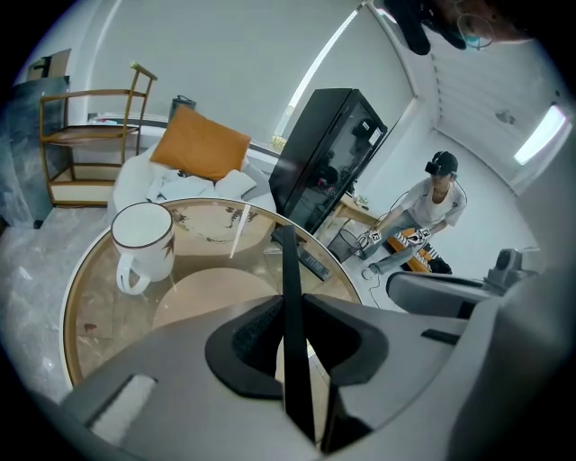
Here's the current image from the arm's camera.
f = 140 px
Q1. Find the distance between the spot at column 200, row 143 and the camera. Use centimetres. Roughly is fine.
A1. 63 cm

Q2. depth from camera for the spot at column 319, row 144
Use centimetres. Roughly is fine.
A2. 62 cm

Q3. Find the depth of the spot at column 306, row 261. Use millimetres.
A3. 327 mm

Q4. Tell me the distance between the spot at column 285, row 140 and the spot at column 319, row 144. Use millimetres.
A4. 815 mm

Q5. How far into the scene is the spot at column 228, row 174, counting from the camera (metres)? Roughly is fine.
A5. 0.75 m

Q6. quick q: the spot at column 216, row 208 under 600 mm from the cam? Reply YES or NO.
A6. YES

